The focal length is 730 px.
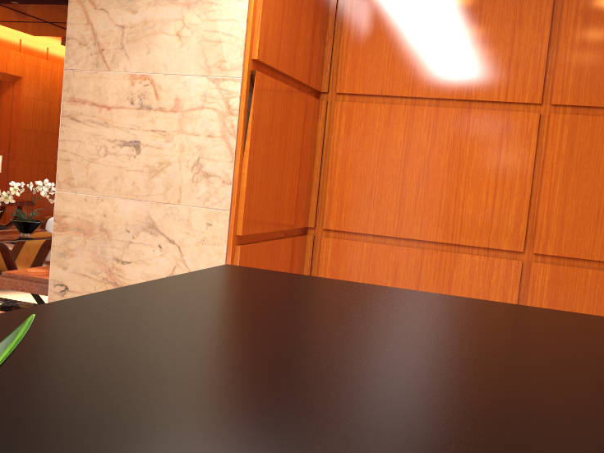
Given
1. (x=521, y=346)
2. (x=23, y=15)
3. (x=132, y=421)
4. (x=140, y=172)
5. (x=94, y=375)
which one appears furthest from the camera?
(x=23, y=15)

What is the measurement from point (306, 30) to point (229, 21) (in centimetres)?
75

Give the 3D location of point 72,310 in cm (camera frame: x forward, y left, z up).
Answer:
(109, 35, -13)

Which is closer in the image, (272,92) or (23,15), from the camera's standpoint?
(272,92)

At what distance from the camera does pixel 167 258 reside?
3.39 meters

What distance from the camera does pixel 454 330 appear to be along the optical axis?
124 cm

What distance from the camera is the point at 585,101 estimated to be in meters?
3.88

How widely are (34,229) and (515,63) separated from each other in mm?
5550

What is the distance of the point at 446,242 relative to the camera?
13.5 feet

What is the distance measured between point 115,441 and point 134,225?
292 centimetres

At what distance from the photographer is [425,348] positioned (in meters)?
1.07

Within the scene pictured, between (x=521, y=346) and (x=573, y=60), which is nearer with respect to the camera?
(x=521, y=346)

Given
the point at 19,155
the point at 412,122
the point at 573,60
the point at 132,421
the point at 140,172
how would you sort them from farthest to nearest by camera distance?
the point at 19,155 > the point at 412,122 > the point at 573,60 > the point at 140,172 > the point at 132,421

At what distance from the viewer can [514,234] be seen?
401cm

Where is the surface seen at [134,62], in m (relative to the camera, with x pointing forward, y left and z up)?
(3.41, 0.79, 0.77)

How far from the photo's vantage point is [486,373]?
3.16ft

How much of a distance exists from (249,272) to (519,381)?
2.85 feet

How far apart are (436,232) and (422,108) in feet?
2.31

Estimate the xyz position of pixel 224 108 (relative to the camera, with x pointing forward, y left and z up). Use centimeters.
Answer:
(328, 35, 53)

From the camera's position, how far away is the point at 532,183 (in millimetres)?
3992

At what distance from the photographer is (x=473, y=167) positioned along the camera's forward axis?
13.3ft

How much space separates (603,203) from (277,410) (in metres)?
3.55

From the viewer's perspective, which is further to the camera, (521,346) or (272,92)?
(272,92)
